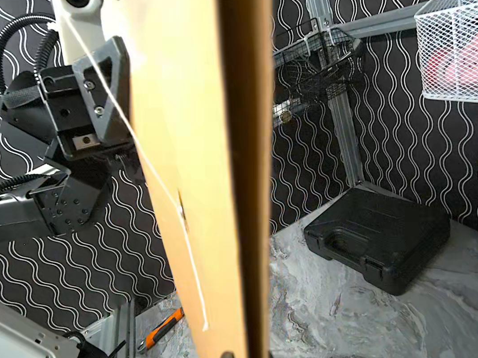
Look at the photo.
Teleop here, how wide is the black tool case so I can set the jaws? about 23.0 centimeters
